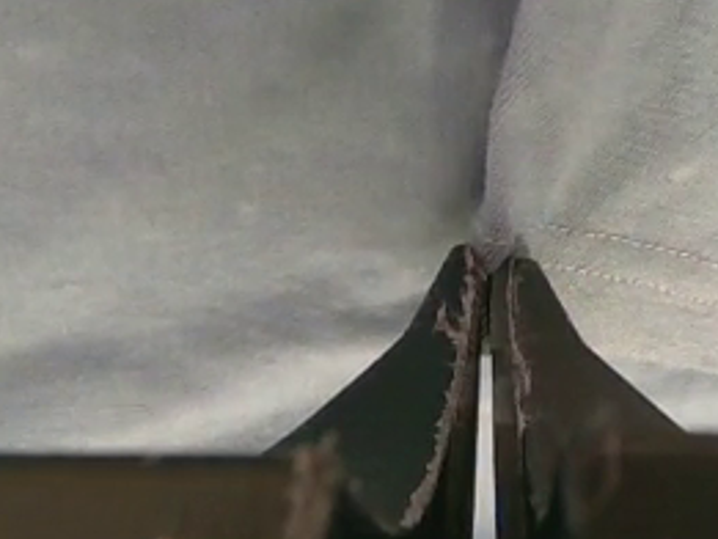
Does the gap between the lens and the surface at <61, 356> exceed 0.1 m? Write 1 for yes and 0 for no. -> 1
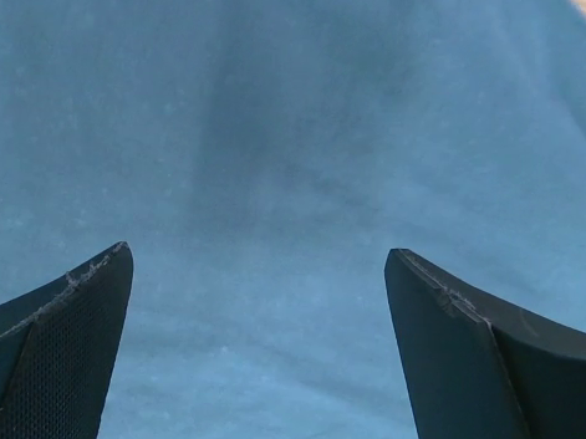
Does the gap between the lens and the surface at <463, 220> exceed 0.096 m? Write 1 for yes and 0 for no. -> 1
